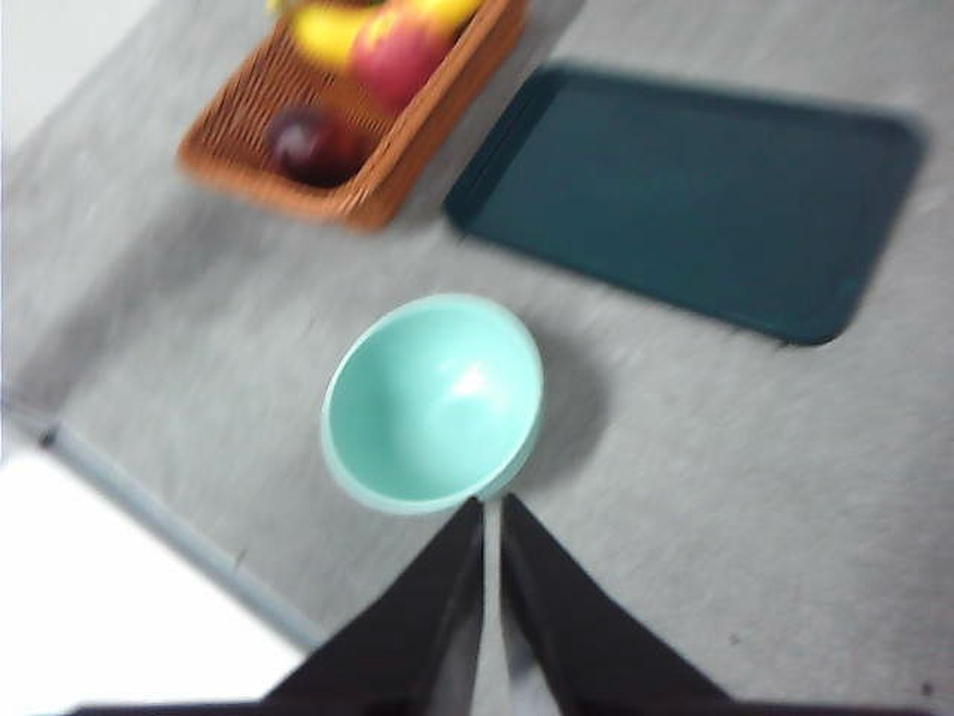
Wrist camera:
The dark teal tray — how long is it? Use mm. 267 mm
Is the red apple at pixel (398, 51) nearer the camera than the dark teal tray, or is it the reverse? the dark teal tray
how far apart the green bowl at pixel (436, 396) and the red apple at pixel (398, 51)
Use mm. 245 mm
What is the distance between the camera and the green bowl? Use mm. 399 mm
